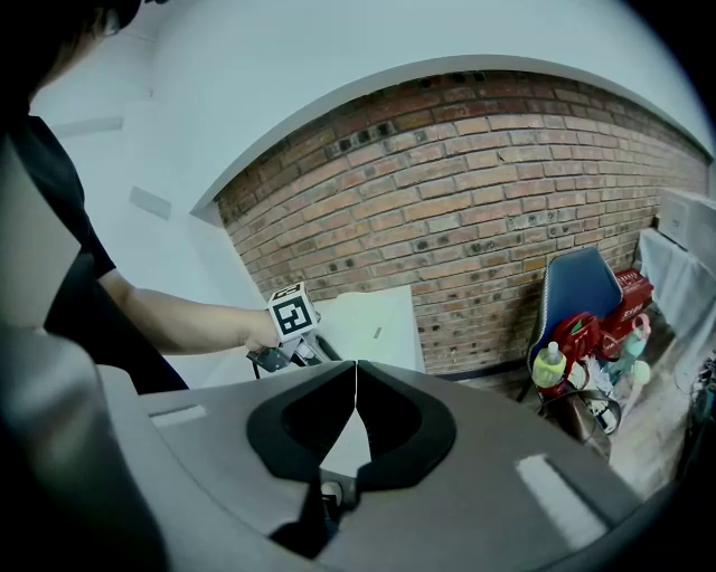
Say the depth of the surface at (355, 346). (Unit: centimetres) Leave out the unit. 46.7
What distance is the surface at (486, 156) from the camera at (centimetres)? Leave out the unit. 38.8
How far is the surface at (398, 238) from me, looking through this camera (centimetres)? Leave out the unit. 58.8
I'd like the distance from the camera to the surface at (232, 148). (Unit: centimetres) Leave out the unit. 38.9
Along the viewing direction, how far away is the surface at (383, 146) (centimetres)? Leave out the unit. 45.2
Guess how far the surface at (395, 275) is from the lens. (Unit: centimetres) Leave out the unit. 66.2
